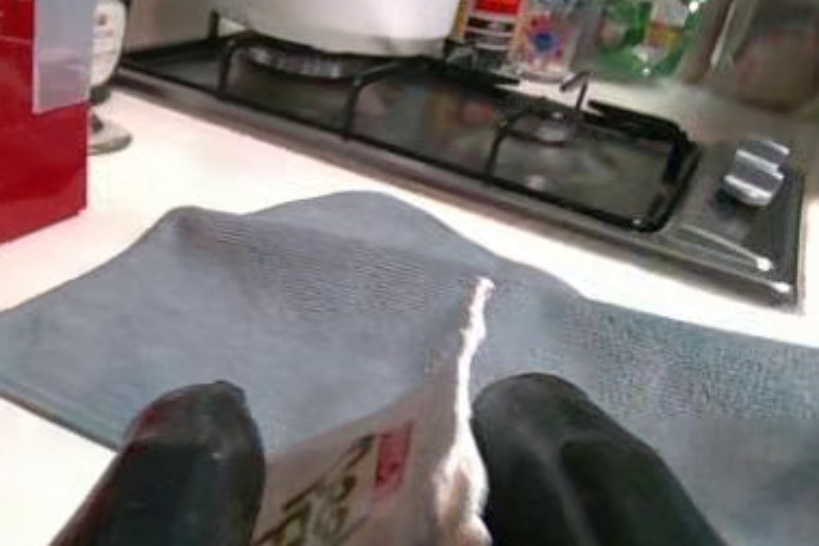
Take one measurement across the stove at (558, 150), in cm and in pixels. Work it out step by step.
True span ≈ 39.3 cm
Edges: (210, 34), (798, 230)
Span in the image = √((798 - 210)² + (230 - 34)²) = 620 px
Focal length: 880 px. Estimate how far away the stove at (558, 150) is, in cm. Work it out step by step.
Depth = focal length × true span / span in the image = 880 × 39.3 / 620 = 55.8 cm
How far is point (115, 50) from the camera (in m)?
0.509
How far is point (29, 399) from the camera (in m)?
0.266
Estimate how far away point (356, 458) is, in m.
0.102
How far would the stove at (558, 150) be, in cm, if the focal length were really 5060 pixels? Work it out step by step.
Depth = focal length × true span / span in the image = 5060 × 39.3 / 620 = 320.7 cm
